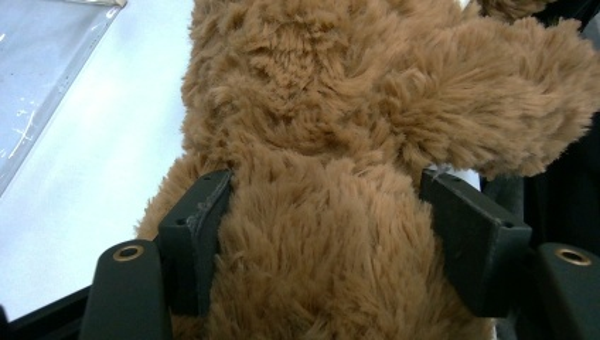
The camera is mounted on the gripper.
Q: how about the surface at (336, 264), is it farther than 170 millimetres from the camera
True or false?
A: False.
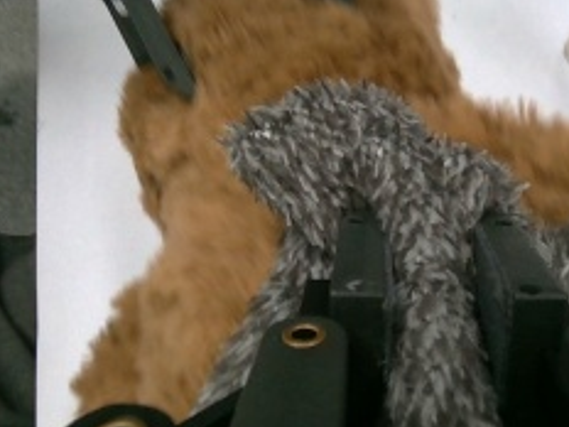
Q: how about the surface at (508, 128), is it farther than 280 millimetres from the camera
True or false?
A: False.
